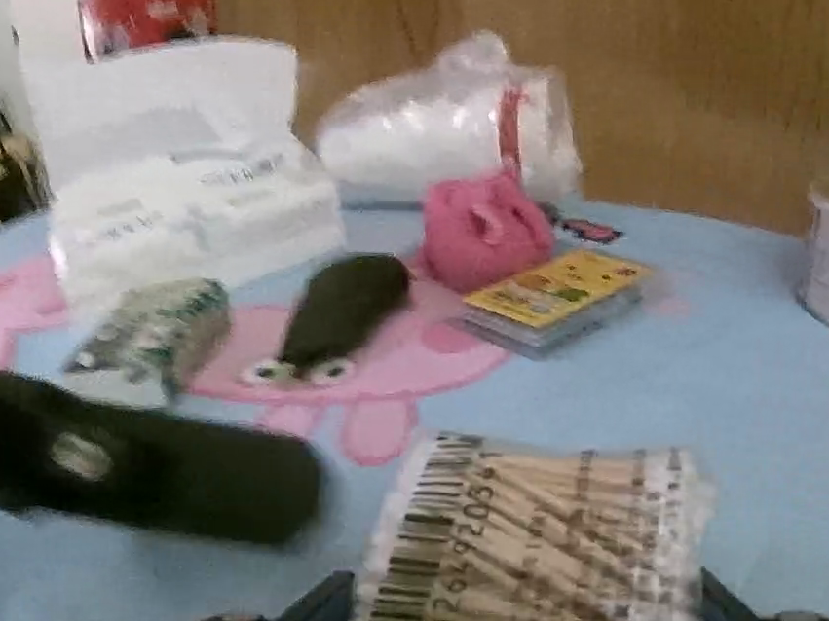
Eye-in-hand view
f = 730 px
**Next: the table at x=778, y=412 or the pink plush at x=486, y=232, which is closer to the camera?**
The table

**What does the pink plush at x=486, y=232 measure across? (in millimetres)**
56 mm

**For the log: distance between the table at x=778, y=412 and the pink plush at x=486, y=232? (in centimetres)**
14.6 cm

